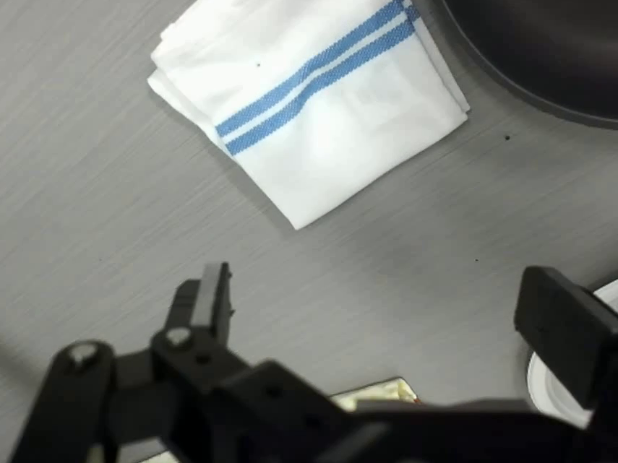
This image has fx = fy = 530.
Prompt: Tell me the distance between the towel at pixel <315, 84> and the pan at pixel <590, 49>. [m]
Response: Approximately 0.169 m.

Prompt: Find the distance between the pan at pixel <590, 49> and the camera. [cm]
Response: Approximately 33.7 cm.

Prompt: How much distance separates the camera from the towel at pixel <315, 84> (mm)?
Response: Approximately 342 mm.

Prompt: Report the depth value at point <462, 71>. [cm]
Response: Approximately 35.1 cm.

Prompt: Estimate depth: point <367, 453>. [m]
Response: Approximately 0.077 m.

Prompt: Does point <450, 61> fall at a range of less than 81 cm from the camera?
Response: Yes.

